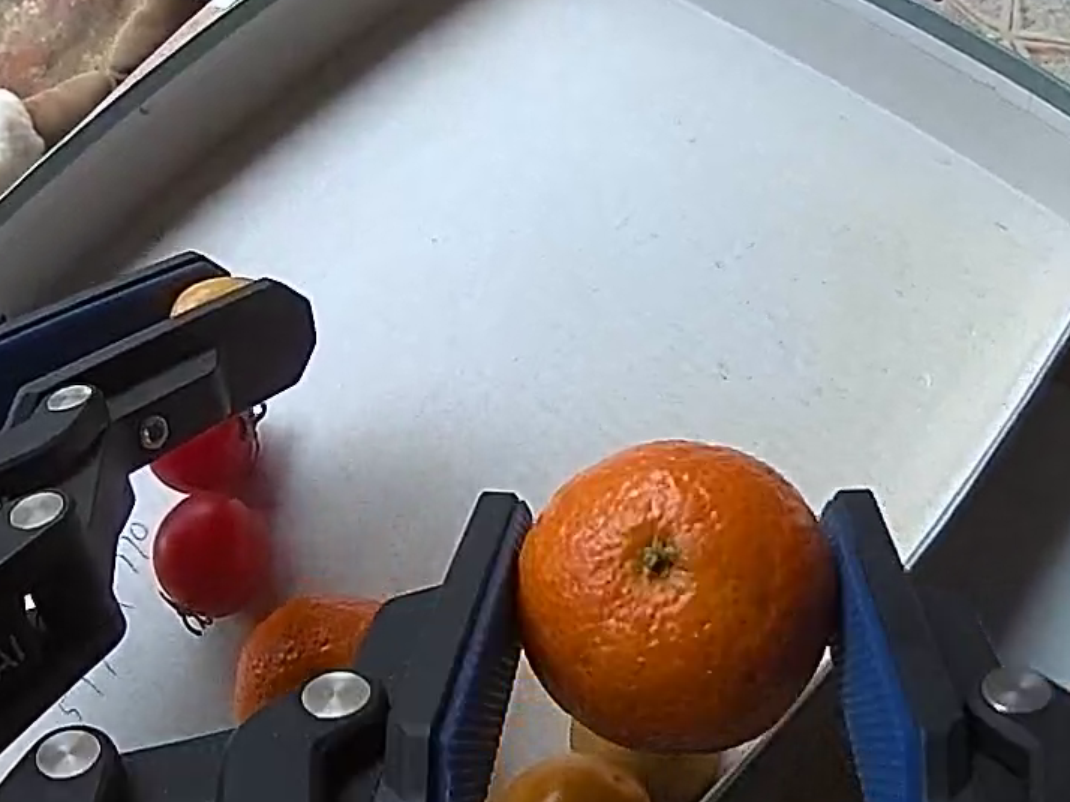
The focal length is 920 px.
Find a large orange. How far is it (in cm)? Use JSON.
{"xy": [673, 573], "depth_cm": 9.6}
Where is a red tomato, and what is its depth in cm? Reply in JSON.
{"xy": [215, 538], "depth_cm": 15.5}
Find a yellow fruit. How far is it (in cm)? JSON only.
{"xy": [673, 775], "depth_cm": 13.2}
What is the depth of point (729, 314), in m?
0.20
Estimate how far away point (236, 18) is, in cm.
22.0
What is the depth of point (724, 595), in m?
0.10
